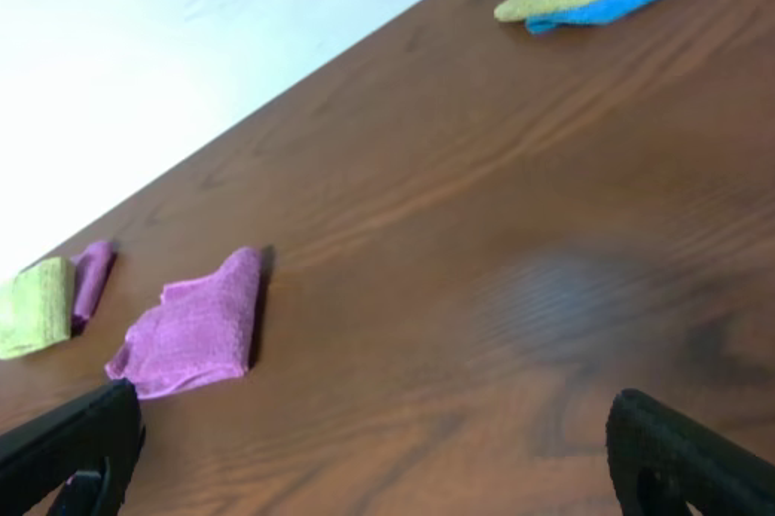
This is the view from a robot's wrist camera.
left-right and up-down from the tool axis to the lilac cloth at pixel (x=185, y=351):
17 centimetres to the left; 19 centimetres down
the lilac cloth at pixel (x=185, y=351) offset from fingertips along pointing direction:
28 centimetres
